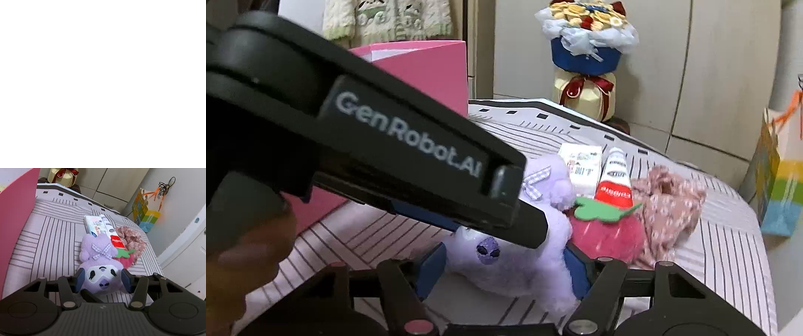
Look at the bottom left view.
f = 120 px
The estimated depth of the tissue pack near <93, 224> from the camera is 254 millimetres.
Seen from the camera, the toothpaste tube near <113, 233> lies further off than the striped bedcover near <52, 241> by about 61 millimetres.
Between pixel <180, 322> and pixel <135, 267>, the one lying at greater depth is pixel <135, 267>.
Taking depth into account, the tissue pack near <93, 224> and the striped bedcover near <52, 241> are 100 millimetres apart.
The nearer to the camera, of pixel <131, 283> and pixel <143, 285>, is pixel <143, 285>.
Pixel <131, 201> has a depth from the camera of 1019 millimetres.
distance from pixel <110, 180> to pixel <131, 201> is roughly 298 millimetres
